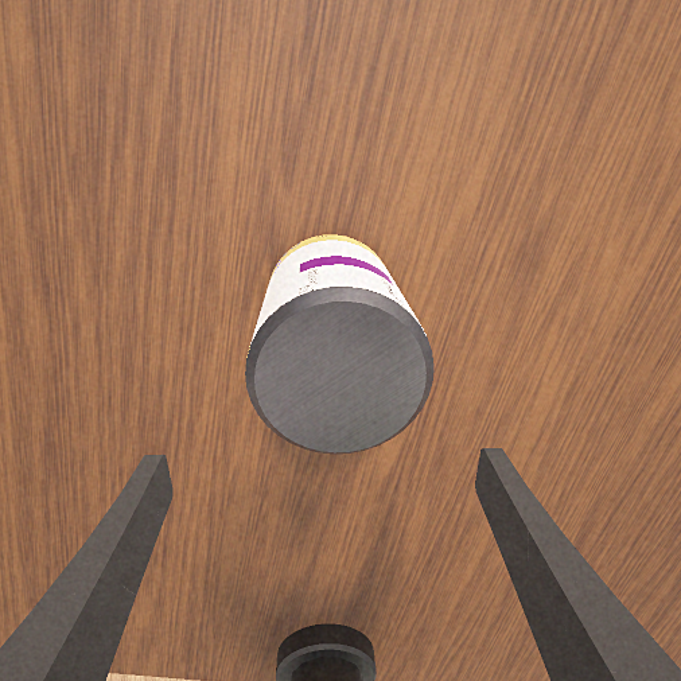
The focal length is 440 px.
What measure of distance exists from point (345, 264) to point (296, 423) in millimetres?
70

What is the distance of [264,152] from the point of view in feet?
0.77

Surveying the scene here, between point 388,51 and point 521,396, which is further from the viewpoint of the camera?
point 521,396

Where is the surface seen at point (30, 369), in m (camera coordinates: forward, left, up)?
(0.278, 0.199, -0.018)

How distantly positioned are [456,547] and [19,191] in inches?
15.34

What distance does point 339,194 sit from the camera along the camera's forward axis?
24.6 cm

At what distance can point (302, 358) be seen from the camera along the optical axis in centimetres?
16.4

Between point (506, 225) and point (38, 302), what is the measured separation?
282mm

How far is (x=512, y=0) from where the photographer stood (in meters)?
0.21

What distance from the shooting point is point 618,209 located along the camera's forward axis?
0.26 meters

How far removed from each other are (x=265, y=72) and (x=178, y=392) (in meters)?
0.20

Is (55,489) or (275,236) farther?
(55,489)

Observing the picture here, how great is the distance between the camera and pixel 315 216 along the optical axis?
250 mm

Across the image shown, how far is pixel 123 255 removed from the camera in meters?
0.25

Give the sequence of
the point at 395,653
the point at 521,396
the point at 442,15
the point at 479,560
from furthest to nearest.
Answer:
1. the point at 395,653
2. the point at 479,560
3. the point at 521,396
4. the point at 442,15

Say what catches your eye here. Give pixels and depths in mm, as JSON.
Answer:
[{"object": "can", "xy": [337, 350], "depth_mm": 164}]

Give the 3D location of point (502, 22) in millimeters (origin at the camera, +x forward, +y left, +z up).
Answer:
(218, -80, 158)

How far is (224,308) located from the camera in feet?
0.88
